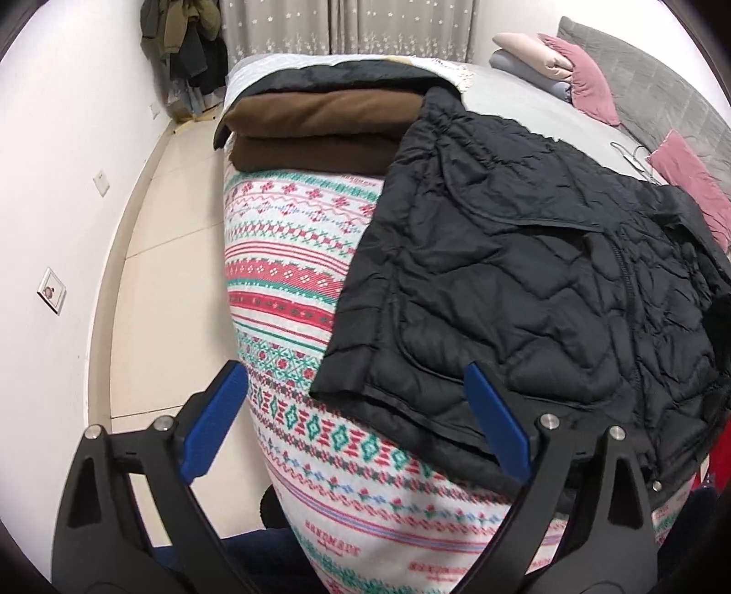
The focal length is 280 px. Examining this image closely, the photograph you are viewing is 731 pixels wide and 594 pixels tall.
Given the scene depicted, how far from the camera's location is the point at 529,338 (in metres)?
0.157

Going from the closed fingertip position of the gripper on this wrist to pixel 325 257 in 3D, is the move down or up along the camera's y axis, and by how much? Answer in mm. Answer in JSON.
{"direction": "up", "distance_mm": 59}

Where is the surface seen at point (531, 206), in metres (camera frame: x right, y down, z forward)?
(0.164, -0.077, 0.216)

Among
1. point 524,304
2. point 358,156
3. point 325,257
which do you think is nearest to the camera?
point 524,304

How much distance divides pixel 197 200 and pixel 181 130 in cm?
112.6

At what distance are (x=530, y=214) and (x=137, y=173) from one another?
1.616m

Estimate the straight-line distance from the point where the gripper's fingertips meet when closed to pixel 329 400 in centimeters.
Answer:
3.1

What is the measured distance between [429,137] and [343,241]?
0.128 meters

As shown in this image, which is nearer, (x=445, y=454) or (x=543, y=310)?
(x=445, y=454)

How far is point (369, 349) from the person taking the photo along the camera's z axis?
149 millimetres

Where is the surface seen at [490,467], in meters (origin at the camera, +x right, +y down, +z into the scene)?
(0.070, 0.093, 0.112)

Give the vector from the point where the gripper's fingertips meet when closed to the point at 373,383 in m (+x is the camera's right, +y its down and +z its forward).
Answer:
(0.009, 0.014, 0.011)

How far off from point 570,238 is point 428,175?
0.517 feet

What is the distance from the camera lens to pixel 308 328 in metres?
0.177

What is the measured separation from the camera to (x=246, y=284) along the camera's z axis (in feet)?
0.669

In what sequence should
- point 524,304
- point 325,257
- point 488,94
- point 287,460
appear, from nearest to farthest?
point 287,460
point 524,304
point 325,257
point 488,94

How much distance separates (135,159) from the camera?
3.275 feet

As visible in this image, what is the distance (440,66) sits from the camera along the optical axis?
84.7cm

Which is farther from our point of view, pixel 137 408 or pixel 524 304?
pixel 137 408

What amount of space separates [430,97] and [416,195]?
0.133m

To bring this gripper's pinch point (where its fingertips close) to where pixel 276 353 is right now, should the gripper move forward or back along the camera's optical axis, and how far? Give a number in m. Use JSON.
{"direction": "forward", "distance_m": 0.040}

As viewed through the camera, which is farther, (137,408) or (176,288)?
(176,288)

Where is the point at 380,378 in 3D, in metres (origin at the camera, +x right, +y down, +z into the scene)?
(0.013, 0.047, 0.142)

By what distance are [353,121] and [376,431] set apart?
27.9 centimetres

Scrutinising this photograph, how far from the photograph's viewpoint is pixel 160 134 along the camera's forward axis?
51.49 inches

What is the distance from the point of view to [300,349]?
0.554 ft

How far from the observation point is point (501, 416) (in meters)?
0.071
